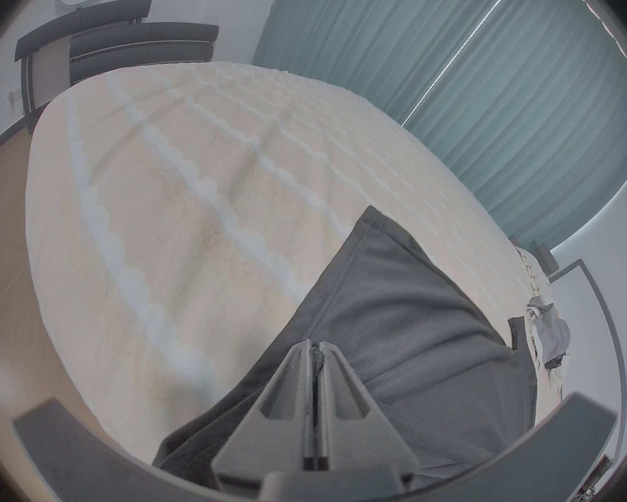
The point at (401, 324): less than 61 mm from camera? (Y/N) N.
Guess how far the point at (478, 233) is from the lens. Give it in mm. 436
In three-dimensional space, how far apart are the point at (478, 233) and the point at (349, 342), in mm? 573
